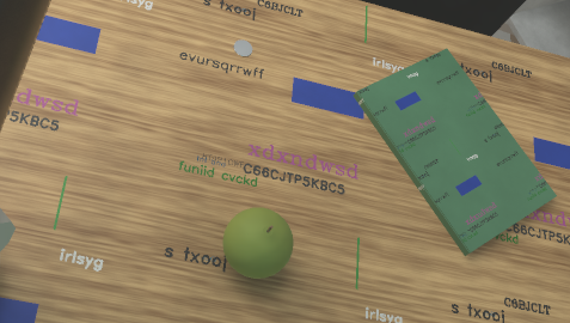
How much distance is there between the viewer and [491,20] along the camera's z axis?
4.611ft

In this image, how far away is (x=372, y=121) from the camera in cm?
89.5

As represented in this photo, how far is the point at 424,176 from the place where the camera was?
0.877 meters

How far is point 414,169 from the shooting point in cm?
87.6

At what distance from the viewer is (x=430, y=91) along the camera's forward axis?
92.7cm

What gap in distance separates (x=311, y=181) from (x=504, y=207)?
20.6 cm

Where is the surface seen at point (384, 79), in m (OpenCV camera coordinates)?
(0.104, -0.086, 0.913)

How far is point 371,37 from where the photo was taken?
37.23 inches

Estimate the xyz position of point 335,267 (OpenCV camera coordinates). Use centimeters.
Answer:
(4.7, 9.8, 81.2)

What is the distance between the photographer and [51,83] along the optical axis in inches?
31.41

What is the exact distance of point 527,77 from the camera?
99.5 cm

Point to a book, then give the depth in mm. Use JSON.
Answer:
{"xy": [454, 150], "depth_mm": 903}
